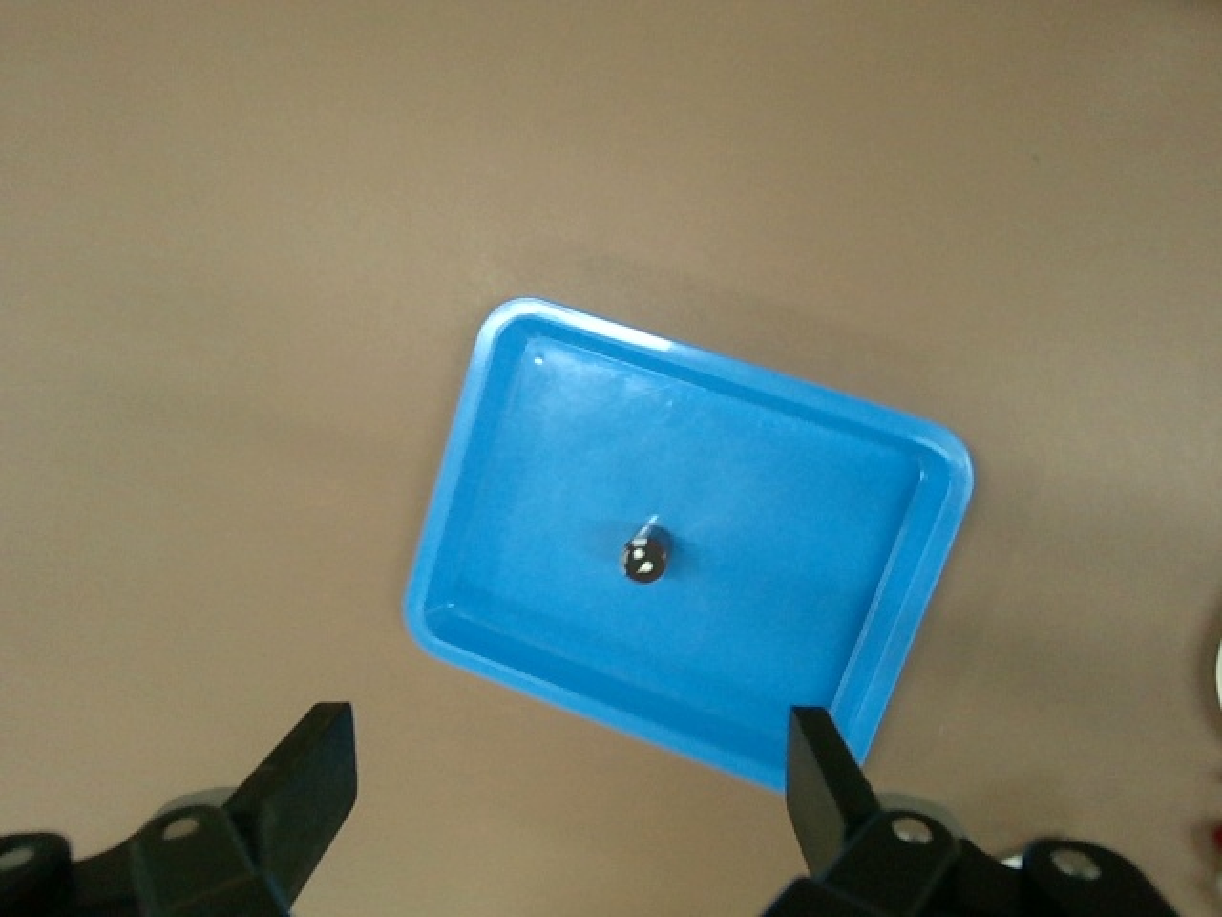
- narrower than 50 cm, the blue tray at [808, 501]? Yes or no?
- yes
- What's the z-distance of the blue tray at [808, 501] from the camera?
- From the viewpoint of this photo, the blue tray at [808, 501] is 50.3 cm away.
